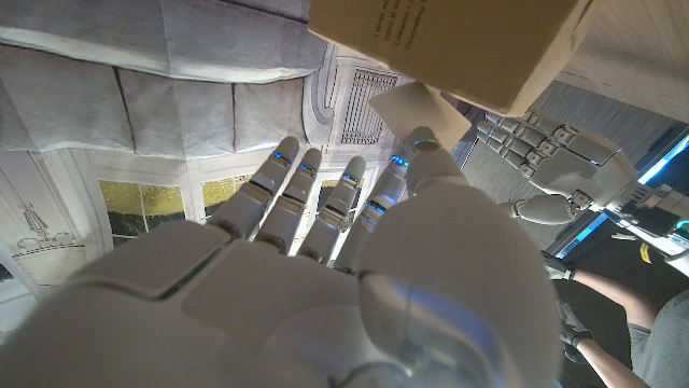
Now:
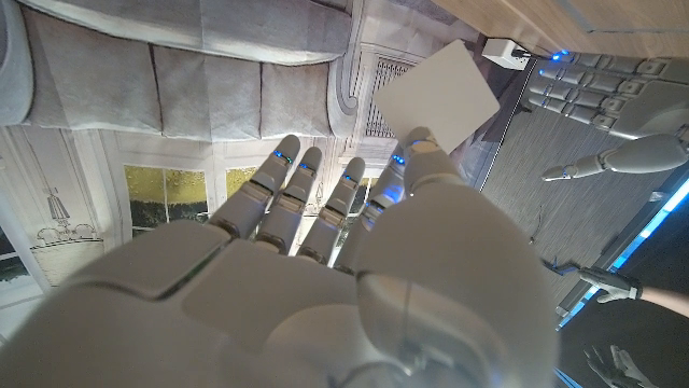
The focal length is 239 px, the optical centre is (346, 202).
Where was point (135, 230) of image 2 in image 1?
[114, 237]
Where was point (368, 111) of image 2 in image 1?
[345, 119]
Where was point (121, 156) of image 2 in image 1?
[94, 172]
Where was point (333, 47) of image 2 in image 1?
[308, 63]
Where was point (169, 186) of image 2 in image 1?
[146, 200]
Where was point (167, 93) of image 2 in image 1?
[137, 114]
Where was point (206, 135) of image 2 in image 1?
[179, 154]
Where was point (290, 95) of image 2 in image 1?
[264, 110]
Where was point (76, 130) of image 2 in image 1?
[45, 152]
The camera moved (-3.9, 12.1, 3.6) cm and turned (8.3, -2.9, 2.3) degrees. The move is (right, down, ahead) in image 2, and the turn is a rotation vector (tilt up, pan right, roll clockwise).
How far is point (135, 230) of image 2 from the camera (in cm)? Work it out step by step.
In image 1: (114, 237)
Lens distortion: small
With the camera's turn undone = (114, 237) rotated by (-8.3, 2.9, -2.3) degrees = (131, 280)
Parallax in y = 280 − 230 = 50 px
Pixels from centre = 280 − 202 = 78 px
Depth = (focal length × move down − pixels from centre × move ahead) / parallax = (239 × 12.1 − 78 × 3.6) / 50 = (2891.9 − 280.8) / 50 = 2611.1 / 50 = 52.2 cm
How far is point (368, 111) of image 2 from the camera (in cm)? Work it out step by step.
In image 1: (345, 119)
Lens distortion: small, but non-square pixels can throw off triangulation
Depth ≈ 67.3 cm
